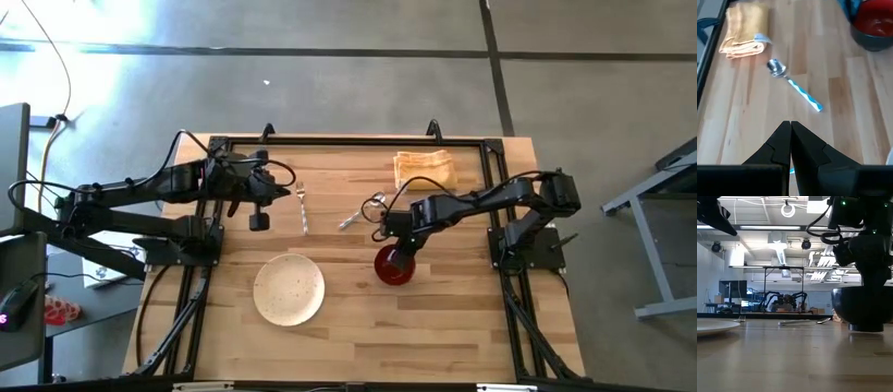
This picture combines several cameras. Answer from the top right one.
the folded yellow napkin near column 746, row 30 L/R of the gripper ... left
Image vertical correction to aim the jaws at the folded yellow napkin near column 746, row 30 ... up
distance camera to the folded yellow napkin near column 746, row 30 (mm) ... 494
